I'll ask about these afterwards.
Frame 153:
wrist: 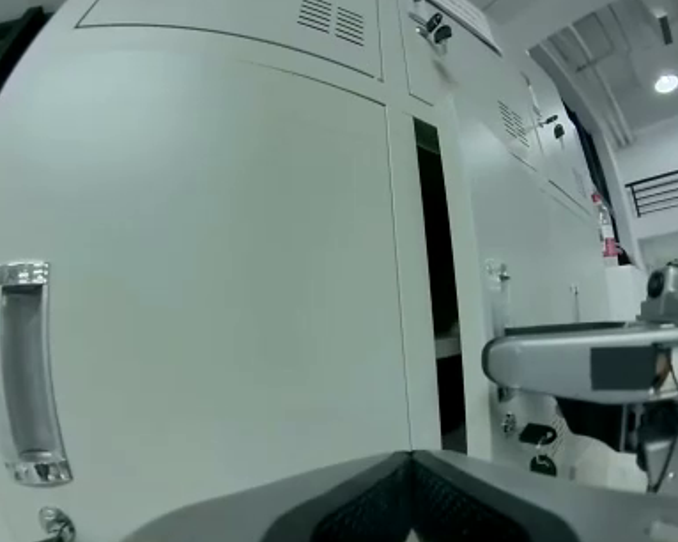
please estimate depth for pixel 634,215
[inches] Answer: 131.7 in
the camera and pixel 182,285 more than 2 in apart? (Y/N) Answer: Y
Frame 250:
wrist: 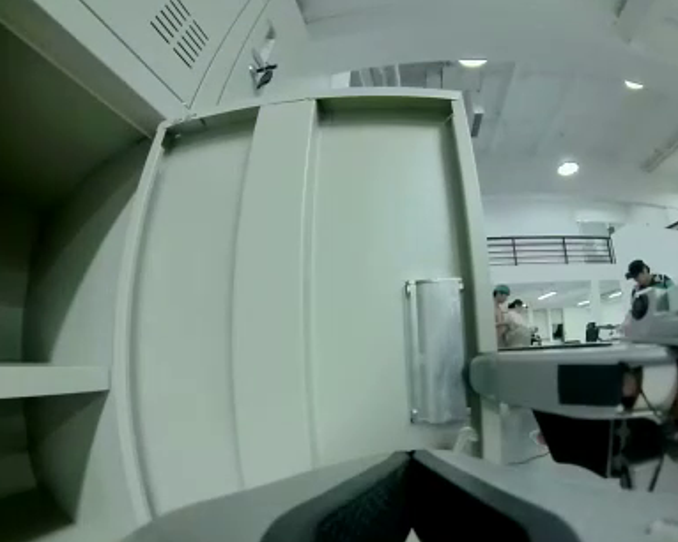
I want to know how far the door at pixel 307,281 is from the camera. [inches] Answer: 7.0 in
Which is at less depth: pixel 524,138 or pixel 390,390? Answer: pixel 390,390
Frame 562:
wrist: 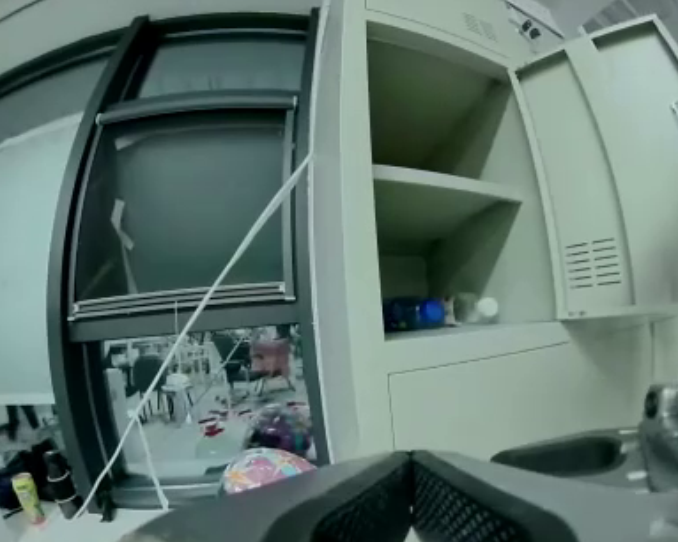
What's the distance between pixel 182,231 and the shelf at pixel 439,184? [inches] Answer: 39.0 in
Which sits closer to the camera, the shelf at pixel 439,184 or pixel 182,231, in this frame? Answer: the shelf at pixel 439,184
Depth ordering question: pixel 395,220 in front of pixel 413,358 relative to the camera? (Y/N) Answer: N
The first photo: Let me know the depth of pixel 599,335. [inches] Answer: 2.9 in
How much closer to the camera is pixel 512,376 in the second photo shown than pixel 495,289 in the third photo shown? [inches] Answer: 12.4 in
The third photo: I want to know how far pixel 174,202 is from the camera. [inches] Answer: 40.2 in
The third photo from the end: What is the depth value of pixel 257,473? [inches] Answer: 4.7 in
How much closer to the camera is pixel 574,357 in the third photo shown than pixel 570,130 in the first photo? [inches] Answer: 10.6 in
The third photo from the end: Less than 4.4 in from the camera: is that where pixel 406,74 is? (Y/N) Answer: N
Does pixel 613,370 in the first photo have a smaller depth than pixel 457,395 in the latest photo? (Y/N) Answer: Y
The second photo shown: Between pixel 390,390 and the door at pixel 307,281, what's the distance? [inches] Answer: 3.5 in
